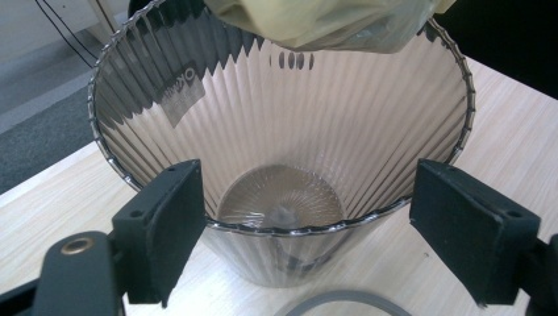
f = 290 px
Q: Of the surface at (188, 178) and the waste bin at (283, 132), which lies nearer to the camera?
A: The surface at (188, 178)
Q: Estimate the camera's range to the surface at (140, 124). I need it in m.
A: 0.187 m
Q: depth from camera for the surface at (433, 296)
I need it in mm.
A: 324 mm
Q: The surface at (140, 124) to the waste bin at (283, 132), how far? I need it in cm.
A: 16.4 cm
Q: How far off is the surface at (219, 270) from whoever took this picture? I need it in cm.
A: 33.7 cm
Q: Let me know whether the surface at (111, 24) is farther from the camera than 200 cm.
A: No
